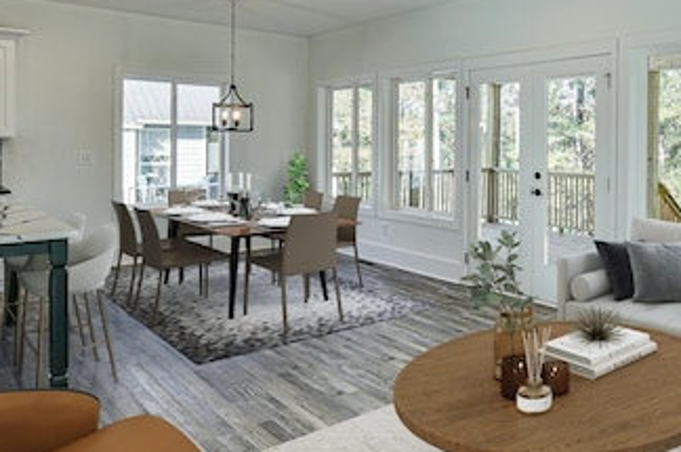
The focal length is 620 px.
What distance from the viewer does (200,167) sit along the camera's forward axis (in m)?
7.64

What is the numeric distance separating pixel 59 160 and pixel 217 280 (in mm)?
2104

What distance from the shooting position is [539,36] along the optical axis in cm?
501

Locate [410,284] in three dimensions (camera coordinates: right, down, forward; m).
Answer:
(0.71, 0.55, 6.06)

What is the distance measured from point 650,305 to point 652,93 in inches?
73.9

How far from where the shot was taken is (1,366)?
4.17 metres

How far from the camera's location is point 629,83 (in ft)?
14.3

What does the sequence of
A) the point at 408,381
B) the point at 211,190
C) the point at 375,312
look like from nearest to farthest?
the point at 408,381 → the point at 375,312 → the point at 211,190

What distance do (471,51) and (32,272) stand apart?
13.1 ft

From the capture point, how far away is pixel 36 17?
642 centimetres

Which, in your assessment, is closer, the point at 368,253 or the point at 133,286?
the point at 133,286

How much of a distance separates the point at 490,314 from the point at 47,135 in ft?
15.6

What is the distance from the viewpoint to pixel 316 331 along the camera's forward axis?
4597mm

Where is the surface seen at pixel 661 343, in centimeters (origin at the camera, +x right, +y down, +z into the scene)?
(145, 53, 267)

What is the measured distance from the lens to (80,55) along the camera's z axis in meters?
6.69

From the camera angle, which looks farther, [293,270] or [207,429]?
[293,270]

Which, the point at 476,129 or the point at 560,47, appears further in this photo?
the point at 476,129

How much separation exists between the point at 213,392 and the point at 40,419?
162cm

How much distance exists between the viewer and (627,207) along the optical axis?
4.47 meters

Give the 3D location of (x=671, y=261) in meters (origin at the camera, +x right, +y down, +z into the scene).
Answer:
(1.99, 0.22, 3.50)

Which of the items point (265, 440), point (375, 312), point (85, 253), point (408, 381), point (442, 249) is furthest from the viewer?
point (442, 249)

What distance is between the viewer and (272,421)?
3.24 metres

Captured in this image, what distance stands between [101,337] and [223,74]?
390 cm
